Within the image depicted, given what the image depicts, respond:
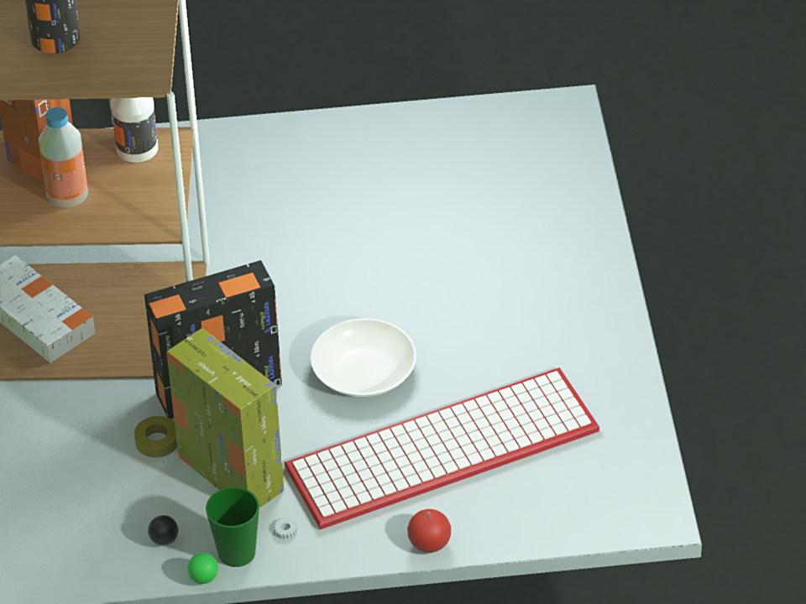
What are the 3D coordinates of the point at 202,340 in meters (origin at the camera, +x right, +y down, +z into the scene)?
(-0.276, 0.053, 4.216)

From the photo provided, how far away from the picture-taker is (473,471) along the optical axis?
169.68 inches

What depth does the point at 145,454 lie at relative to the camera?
4.359 m

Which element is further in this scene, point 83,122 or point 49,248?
point 83,122

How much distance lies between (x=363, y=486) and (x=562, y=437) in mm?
296

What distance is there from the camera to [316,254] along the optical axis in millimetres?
4643

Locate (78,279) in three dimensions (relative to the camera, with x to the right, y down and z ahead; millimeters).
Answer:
(-489, -34, 4608)

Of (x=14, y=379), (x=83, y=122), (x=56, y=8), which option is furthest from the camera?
(x=83, y=122)

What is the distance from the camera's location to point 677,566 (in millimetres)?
5041

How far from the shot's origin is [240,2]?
6.093 meters

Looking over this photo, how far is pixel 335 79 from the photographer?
5921mm

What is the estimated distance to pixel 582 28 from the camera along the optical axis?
6.012 meters

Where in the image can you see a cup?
[234, 524]

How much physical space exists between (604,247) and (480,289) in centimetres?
20.7

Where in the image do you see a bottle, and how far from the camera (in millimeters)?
(134,128), 4340 millimeters

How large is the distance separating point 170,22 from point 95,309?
0.567 meters

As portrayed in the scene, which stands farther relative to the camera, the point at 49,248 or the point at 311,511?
the point at 49,248

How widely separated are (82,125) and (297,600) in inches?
49.39

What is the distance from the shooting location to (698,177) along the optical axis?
18.706 ft
